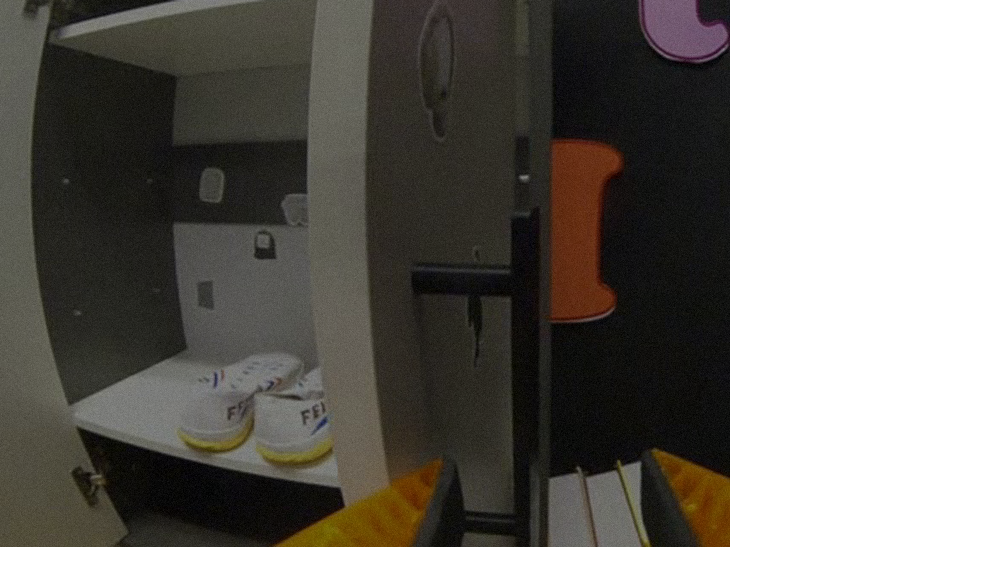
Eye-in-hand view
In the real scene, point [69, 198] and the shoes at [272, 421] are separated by 14.3 inches, point to point.
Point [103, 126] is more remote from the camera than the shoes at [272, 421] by 5.2 inches.
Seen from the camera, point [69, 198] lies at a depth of 22.4 inches.
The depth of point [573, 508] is 18.3 inches.
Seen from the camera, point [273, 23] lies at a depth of 18.9 inches.
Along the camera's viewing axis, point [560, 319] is 29.1 inches out.
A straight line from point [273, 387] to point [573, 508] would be 13.7 inches long.
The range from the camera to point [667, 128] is 25.7 inches.
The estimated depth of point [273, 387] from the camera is 24.0 inches.
